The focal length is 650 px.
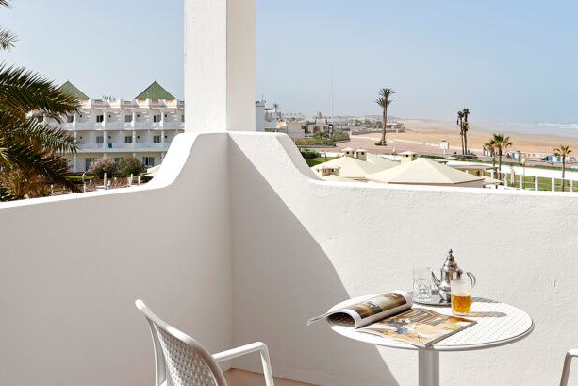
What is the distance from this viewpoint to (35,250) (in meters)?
2.09

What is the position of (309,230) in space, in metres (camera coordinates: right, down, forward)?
(0.09, 0.16, 2.85)

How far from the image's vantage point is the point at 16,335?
6.69ft

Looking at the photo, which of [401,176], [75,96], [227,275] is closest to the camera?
[227,275]

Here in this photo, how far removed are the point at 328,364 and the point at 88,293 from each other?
1.09m

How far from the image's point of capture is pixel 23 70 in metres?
5.81

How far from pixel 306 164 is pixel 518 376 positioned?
3.96ft

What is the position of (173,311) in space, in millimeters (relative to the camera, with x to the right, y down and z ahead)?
(-470, 483, 2705)

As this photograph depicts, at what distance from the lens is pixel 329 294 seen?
2812 mm

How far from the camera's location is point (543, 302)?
2.42m

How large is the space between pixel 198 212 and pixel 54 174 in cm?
370

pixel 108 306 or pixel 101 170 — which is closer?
pixel 108 306

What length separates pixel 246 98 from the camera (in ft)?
10.7

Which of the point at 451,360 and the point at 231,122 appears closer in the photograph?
the point at 451,360

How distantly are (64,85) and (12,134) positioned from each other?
80 centimetres

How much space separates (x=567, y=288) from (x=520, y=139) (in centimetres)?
4160

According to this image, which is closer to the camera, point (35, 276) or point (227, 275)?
point (35, 276)

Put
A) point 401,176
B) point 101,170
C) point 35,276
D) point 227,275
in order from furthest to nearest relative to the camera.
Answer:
1. point 101,170
2. point 401,176
3. point 227,275
4. point 35,276

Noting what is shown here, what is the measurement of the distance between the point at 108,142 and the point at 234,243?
19599 millimetres

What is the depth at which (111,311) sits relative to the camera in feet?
7.89

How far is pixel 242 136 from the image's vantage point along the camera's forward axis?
3.03m

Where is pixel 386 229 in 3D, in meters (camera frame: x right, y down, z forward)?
(0.40, 0.15, 2.68)

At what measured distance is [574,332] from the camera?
2.38 m
